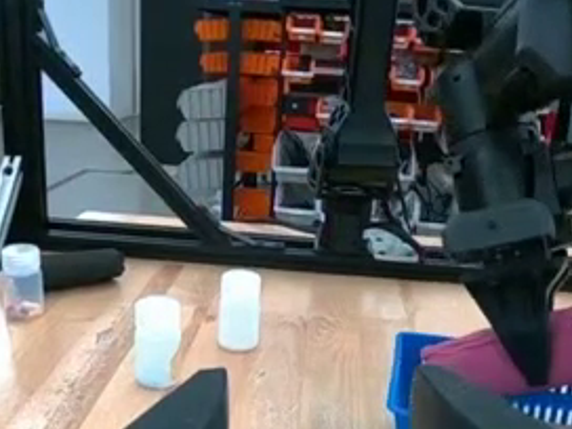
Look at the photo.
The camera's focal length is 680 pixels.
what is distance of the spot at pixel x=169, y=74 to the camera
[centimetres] ~415.3 cm.
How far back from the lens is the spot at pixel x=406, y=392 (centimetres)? ~42.0 cm.
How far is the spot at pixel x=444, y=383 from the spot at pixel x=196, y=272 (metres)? ~0.649 m.
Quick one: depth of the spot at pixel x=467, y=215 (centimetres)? ~37.0 cm.
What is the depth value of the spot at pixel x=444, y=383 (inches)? ~3.8 in.
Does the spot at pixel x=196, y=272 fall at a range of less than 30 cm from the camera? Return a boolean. False
